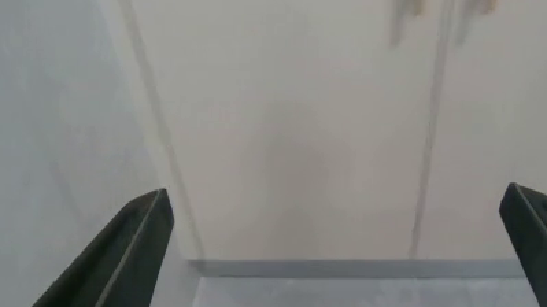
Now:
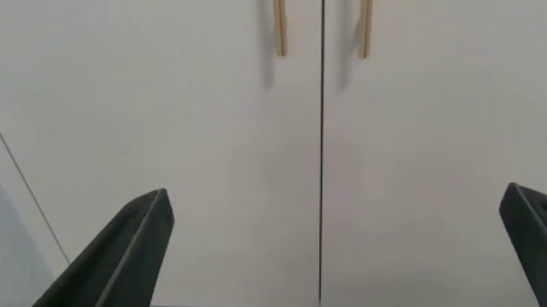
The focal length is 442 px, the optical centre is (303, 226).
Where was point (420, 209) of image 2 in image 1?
[516, 154]
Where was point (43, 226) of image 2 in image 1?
[175, 186]
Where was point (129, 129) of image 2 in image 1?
[270, 89]
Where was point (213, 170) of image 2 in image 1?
[338, 125]
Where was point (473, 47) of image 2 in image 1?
out of view
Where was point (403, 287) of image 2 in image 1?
[492, 232]
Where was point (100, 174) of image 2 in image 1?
[237, 133]
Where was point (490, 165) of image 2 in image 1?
out of view
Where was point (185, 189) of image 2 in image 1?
[310, 144]
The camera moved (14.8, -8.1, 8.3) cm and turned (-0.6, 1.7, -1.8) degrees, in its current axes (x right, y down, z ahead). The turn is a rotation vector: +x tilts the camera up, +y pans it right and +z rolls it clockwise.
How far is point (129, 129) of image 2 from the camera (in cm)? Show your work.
Same point in image 1: (270, 89)
Lens distortion: small
Without the rotation = (270, 89) rotated by (0.6, -1.7, 1.8) degrees = (261, 82)
Parallax in x = 261 − 129 = 132 px
Pixels from centre = 261 − 303 = -42 px
Depth = (focal length × move right − pixels from centre × move ahead) ÷ parallax = (442 × 14.8 − (-42) × 8.3) ÷ 132 = (6541.6 − (-348.6)) ÷ 132 = 6890.2 ÷ 132 = 52.2 cm
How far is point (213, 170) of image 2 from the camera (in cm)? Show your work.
Same point in image 1: (338, 125)
Lens distortion: small
Without the rotation = (338, 125) rotated by (0.6, -1.7, 1.8) degrees = (328, 121)
Parallax in x = 328 − 213 = 115 px
Pixels from centre = 328 − 303 = 25 px
Depth = (focal length × move right − pixels from centre × move ahead) ÷ parallax = (442 × 14.8 − 25 × 8.3) ÷ 115 = (6541.6 − 207.5) ÷ 115 = 6334.1 ÷ 115 = 55.1 cm
